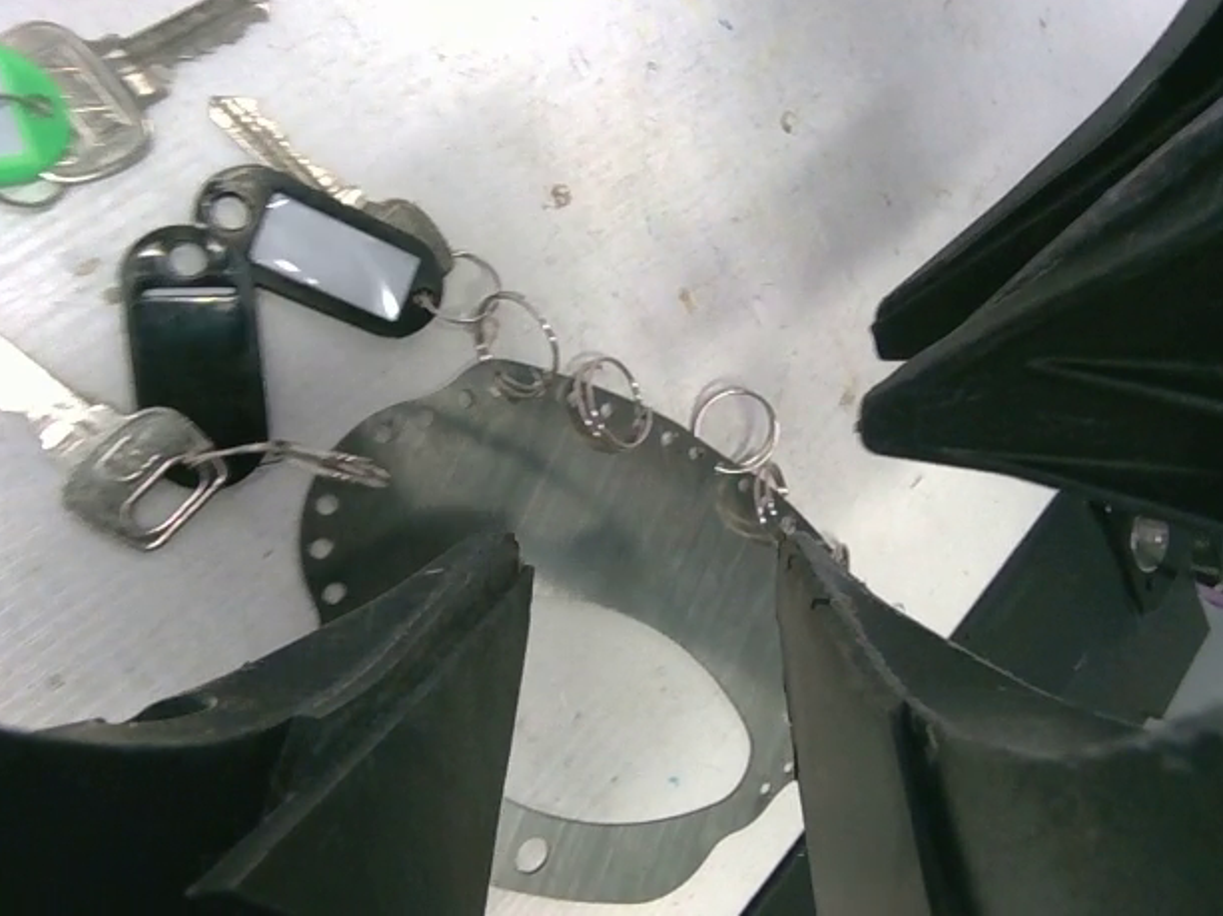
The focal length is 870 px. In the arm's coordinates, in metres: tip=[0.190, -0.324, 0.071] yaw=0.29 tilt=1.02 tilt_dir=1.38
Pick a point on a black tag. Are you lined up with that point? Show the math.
Black tag: at (190, 296)
Where the gripper would land if it went straight down: (494, 514)
Error right in the image ≈ -0.062 m
Error up in the image ≈ 0.045 m
Image right, in the arm's axes = (cos(yaw), sin(yaw)) = (cos(0.29), sin(0.29)) = (0.958, 0.286)
Image up, in the arm's axes = (-sin(yaw), cos(yaw)) = (-0.286, 0.958)
Move = error right * image right + error up * image up = -0.062 * (0.958, 0.286) + 0.045 * (-0.286, 0.958) = (-0.072, 0.025) m
Goal = tip + move = (0.190, -0.324) + (-0.072, 0.025) = (0.118, -0.299) m
Distance to move = sqrt((-0.072)^2 + 0.025^2) = 0.076 m
Lined up (within 0.02 m)? 0.076 >= 0.02, so no
